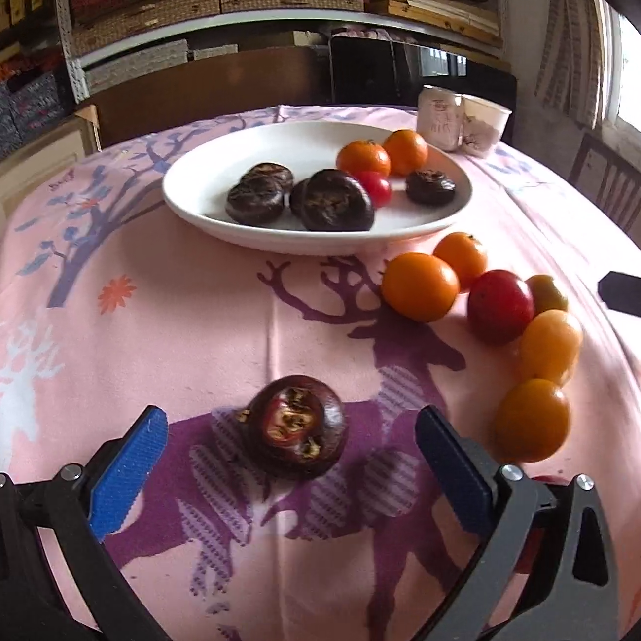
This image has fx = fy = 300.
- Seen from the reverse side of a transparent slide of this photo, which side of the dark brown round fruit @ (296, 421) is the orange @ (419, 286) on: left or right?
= left
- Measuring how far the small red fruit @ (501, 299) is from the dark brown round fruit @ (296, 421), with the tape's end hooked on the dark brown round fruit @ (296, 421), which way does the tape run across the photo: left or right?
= right
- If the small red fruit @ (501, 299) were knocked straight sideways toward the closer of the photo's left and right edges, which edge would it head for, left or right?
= right
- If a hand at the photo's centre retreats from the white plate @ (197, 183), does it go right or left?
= right
